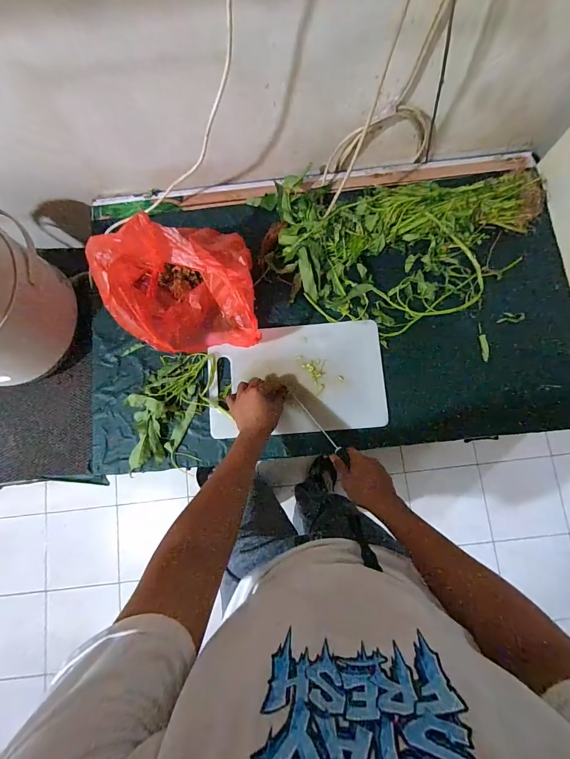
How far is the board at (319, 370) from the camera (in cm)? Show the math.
Edge pixels: (209, 410), (386, 397)
Real span ≈ 37.5 cm
Span in the image = √((386 - 209)² + (410 - 397)²) = 177 px
Focal length ≈ 340 px
Depth = focal length · real span / span in the image = 340 · 37.5 / 177 = 72.0 cm
